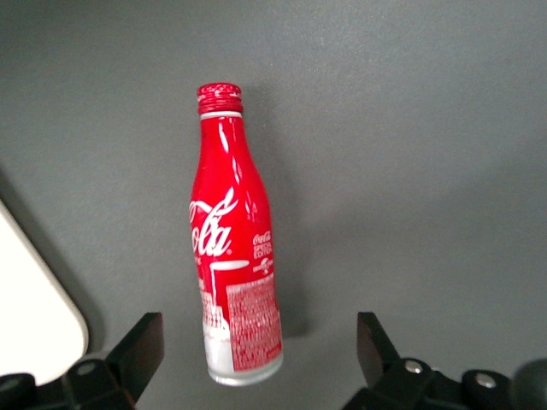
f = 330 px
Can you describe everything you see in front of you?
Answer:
A red and white Coca-Cola bottle with a red cap is on a plain grey surface. At the left edge there is part of a white object with a rounded corner, and two black gripper fingers show along the bottom of the view.
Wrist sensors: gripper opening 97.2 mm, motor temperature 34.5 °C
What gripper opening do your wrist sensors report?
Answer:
The reported gripper opening is 97.2 mm.
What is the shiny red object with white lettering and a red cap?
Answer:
It is a Coca-Cola bottle.
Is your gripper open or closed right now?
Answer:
Your gripper is open, with its two black fingers held well apart.
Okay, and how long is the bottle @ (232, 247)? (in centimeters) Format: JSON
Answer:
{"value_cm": 18.4}
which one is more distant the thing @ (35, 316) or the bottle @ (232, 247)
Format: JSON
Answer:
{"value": "thing @ (35, 316)"}
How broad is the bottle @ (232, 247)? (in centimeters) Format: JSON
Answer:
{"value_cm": 5.0}
